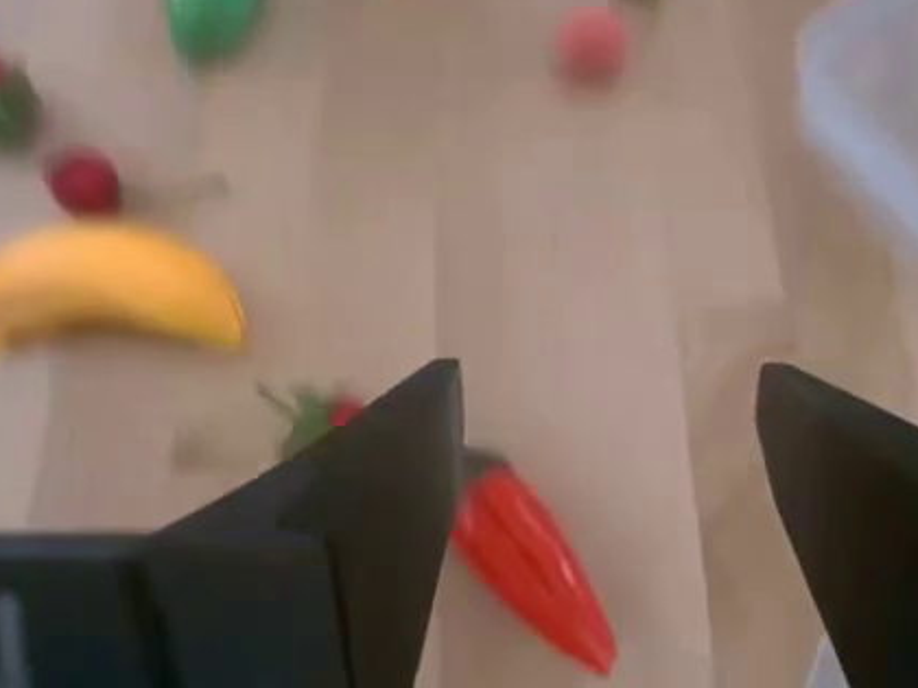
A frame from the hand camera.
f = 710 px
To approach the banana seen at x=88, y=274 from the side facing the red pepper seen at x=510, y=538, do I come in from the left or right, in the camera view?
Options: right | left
right
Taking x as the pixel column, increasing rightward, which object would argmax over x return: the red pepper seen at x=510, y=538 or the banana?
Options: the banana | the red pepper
the red pepper
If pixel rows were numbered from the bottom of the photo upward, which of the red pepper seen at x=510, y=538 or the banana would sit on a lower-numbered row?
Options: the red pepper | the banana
the red pepper
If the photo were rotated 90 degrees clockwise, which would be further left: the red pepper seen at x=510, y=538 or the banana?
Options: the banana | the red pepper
the red pepper
